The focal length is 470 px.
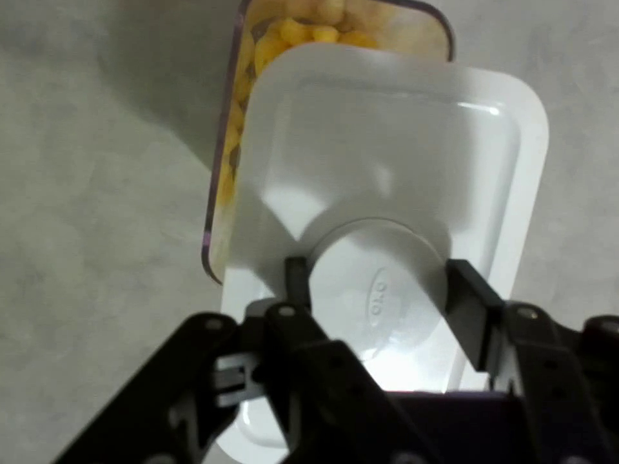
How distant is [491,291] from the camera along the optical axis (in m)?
0.14

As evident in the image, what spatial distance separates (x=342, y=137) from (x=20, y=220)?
33.2 centimetres

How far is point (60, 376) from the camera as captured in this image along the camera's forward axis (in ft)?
1.45

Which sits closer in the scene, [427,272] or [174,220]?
[427,272]

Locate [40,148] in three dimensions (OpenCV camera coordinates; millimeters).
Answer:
(-212, -66, 368)

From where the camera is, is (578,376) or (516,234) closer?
(578,376)

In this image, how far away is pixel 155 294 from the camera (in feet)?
1.37

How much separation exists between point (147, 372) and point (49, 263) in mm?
359

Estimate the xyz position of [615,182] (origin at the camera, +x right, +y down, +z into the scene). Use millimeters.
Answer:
(258, -42, 407)

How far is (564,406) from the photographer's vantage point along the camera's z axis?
0.275 feet

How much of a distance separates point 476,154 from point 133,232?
11.95 inches

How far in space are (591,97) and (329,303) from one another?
13.01 inches

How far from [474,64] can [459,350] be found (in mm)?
258

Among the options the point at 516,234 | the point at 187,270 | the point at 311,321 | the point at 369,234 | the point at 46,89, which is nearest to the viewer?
the point at 311,321

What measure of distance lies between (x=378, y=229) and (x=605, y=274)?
1.199ft

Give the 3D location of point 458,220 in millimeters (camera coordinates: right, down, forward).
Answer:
(58, -5, 186)

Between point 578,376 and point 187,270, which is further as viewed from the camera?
point 187,270

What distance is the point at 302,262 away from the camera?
15.9 centimetres

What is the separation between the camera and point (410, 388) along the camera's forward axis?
0.19 meters

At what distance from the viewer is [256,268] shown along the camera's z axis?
0.17m

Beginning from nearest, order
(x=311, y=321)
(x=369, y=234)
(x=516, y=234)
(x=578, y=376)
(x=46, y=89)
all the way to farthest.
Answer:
(x=578, y=376)
(x=311, y=321)
(x=369, y=234)
(x=516, y=234)
(x=46, y=89)

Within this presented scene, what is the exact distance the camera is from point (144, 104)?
1.187ft

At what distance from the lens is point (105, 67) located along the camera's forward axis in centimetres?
35.1
